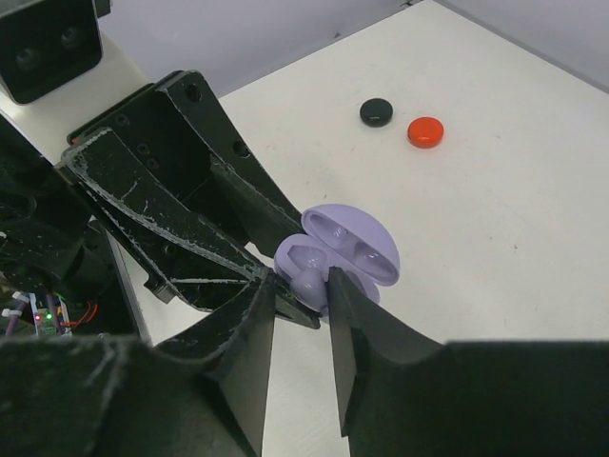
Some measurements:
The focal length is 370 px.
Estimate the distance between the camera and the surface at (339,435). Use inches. Around 13.6 inches.
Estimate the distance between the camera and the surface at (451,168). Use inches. Around 19.4 inches.
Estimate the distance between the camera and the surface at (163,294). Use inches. Around 7.7 inches.
